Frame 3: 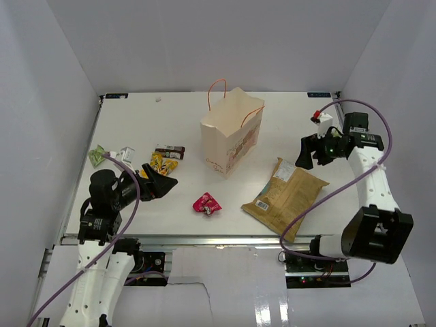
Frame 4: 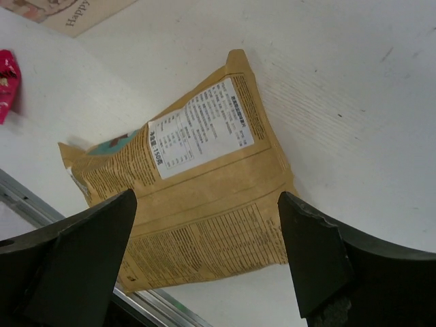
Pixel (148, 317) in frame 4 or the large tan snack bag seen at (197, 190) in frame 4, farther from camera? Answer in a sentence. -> Seen from the camera, of pixel (148, 317) in frame 4 and the large tan snack bag seen at (197, 190) in frame 4 the further one is pixel (148, 317) in frame 4.
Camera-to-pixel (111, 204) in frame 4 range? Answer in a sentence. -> The camera sees pixel (111, 204) in frame 4 at a depth of 118 millimeters.
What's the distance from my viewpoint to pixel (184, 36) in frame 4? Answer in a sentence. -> Pixel (184, 36) in frame 4 appears at a camera distance of 295 millimeters.
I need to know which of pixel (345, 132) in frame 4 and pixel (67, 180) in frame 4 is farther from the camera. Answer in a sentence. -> Of pixel (345, 132) in frame 4 and pixel (67, 180) in frame 4, the one with the larger depth is pixel (67, 180) in frame 4.
